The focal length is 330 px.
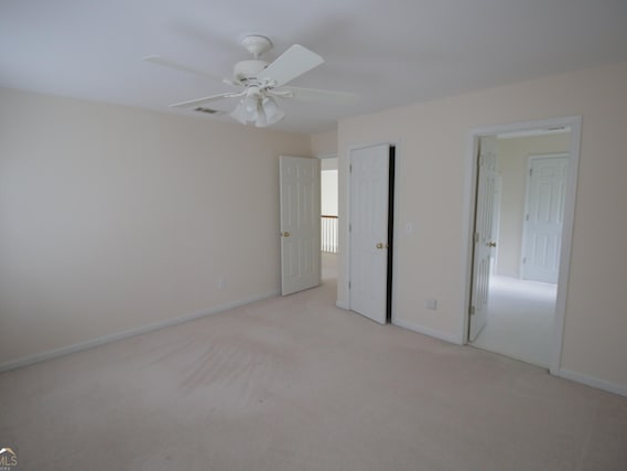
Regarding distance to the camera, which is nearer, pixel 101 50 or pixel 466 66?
pixel 101 50

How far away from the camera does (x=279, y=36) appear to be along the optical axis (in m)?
1.85

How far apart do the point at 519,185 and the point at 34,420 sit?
6.72 metres

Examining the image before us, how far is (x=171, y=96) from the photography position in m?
2.91

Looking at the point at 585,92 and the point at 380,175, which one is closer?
the point at 585,92

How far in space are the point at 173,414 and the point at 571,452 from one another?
2461 mm

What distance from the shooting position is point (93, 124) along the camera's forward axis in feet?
9.84

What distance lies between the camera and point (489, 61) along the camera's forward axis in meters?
2.29

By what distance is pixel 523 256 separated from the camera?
568 cm

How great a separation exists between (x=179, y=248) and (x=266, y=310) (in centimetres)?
135

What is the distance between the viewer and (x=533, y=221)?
5562 millimetres

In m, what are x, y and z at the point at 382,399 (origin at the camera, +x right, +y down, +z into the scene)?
(0.50, 1.19, 2.39)

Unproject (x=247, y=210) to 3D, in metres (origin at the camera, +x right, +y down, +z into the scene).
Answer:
(-0.90, -0.34, 4.36)

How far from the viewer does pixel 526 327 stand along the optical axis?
3724mm

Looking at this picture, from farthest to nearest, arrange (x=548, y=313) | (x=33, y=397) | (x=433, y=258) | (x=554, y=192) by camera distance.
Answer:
(x=554, y=192) > (x=548, y=313) > (x=433, y=258) > (x=33, y=397)

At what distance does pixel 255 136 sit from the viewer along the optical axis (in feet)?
14.3

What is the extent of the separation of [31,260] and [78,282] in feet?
1.39

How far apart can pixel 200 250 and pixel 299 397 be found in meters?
2.22

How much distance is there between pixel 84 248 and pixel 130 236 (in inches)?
16.7

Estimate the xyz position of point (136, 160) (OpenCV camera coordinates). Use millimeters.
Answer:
(-1841, -776, 3299)

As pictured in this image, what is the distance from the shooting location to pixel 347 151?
3.99m

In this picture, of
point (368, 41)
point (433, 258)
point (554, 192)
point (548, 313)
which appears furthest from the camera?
point (554, 192)
